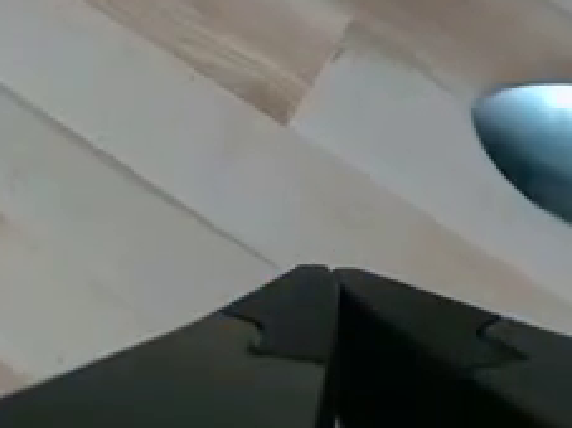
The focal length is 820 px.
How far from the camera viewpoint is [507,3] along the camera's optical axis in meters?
0.26

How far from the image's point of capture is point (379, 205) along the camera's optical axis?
0.28 meters

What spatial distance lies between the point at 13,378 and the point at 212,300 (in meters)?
0.09

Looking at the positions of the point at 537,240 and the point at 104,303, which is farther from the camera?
the point at 104,303

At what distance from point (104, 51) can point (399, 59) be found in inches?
4.15

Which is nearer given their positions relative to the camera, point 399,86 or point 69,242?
point 399,86

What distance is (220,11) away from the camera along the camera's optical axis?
28.2 centimetres

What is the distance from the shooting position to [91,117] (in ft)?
0.97

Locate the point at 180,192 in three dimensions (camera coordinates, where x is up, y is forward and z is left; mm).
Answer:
(8, 295, 38)

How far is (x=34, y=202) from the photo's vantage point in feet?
1.00

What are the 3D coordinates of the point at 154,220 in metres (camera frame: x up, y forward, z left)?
(-0.002, 0.298, 0.048)

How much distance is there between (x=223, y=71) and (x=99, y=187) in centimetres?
6.3

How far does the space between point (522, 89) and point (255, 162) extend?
9.3 centimetres

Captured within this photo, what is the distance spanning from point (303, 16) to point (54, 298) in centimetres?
14.1

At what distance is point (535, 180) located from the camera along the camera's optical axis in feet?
0.89

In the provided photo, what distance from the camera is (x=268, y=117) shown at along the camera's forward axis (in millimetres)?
284

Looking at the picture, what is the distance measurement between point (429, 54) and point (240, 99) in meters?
0.07

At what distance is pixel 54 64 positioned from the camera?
29.6 centimetres

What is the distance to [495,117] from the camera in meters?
0.27

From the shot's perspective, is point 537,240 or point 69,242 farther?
point 69,242

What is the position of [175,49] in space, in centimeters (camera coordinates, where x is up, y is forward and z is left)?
(5.9, 28.7, 3.9)
